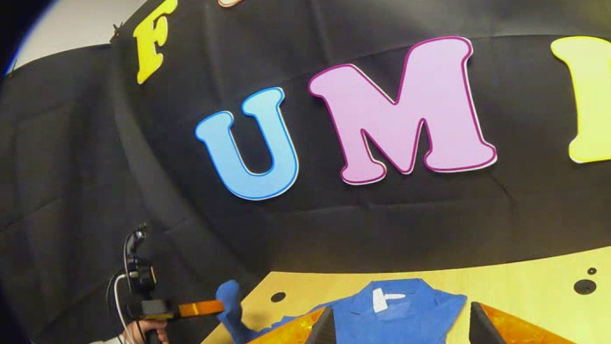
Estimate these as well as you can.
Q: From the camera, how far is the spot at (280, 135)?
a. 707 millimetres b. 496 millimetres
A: a
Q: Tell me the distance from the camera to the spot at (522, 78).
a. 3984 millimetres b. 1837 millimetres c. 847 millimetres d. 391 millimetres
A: d
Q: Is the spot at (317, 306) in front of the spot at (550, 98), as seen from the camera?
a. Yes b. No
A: b
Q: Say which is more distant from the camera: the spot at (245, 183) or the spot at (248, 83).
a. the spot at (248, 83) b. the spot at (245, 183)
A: b
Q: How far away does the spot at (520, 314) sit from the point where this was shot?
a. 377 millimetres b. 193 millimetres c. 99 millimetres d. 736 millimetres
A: a
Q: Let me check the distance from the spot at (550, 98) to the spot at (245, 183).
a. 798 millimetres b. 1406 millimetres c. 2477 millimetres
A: a
